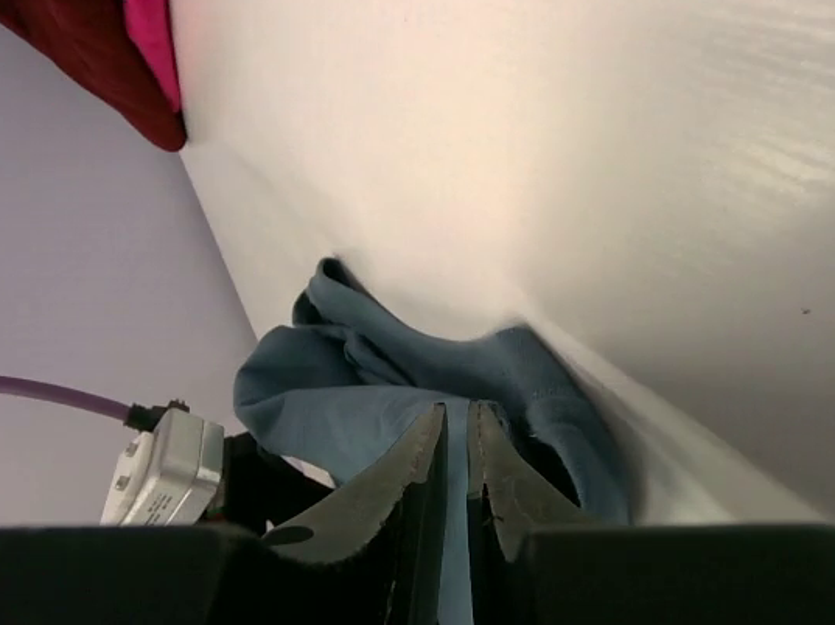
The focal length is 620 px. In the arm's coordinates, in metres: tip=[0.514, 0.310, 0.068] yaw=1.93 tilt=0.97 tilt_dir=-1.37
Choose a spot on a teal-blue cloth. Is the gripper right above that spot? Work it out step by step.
Teal-blue cloth: at (341, 366)
Spot straight below the gripper: (566, 352)
Offset right in the image ≈ -0.132 m
Offset up in the image ≈ -0.102 m
Image right, in the arm's axes = (cos(yaw), sin(yaw)) = (cos(1.93), sin(1.93)) = (-0.352, 0.936)
Image up, in the arm's axes = (-sin(yaw), cos(yaw)) = (-0.936, -0.352)
Move = offset right × image right + offset up × image up = -0.132 × (-0.352, 0.936) + (-0.102) × (-0.936, -0.352) = (0.142, -0.088) m
Target = tip + move = (0.514, 0.310) + (0.142, -0.088) = (0.656, 0.222) m
Distance to move = √(0.142² + (-0.088)²) = 0.167 m
Lined up (within 0.02 m)? 0.167 ≥ 0.02, so no
